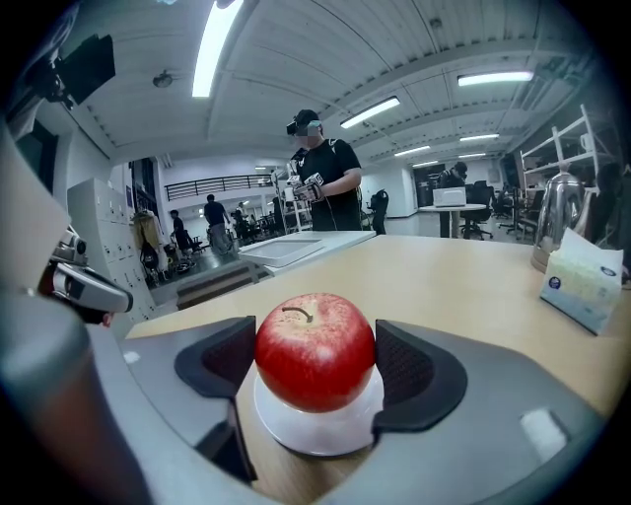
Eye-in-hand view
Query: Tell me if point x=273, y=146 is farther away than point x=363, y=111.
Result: Yep
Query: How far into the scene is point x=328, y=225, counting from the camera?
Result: The camera is separated from point x=328, y=225 by 1068 mm.
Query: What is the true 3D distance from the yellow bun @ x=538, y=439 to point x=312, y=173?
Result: I don't see a yellow bun.
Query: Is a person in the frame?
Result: Yep
